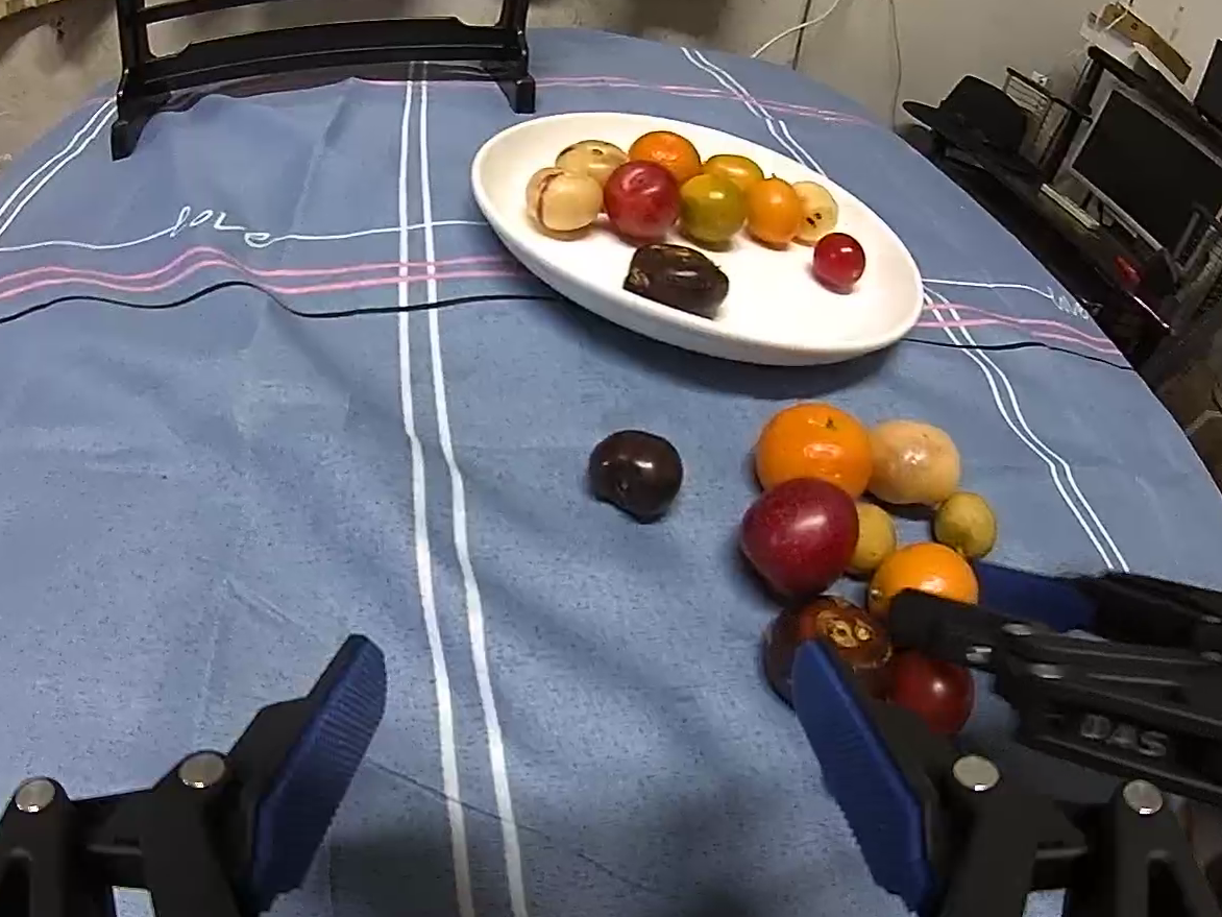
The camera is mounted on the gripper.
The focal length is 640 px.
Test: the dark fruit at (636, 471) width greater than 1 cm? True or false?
True

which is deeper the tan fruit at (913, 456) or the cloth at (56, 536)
The tan fruit

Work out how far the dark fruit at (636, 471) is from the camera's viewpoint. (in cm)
21.1 cm

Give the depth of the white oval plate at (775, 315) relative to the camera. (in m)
0.310 m

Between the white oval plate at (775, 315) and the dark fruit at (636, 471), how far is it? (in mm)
149 mm

